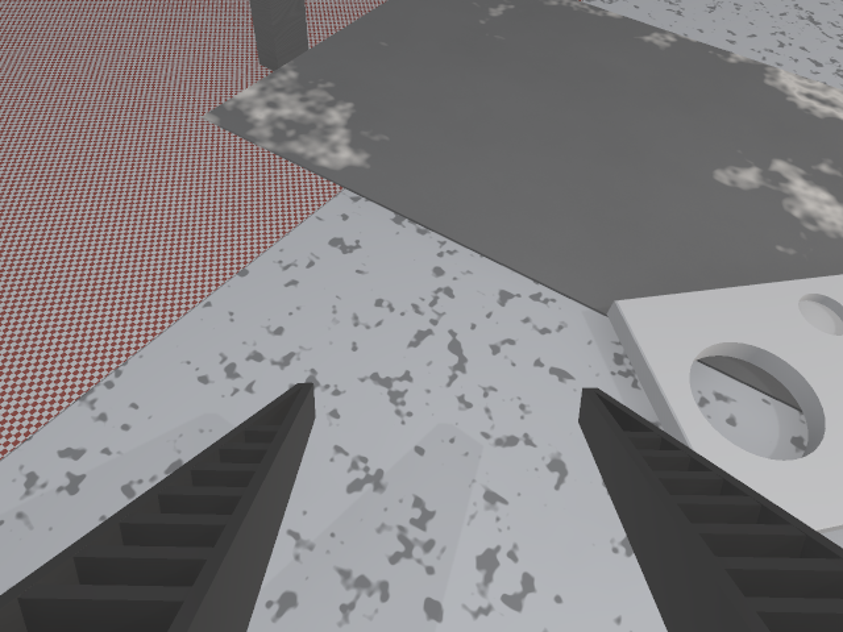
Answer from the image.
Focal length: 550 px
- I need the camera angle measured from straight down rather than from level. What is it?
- 37°.
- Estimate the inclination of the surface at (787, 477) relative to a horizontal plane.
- 0°.
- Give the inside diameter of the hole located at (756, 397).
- 4.0 centimeters.
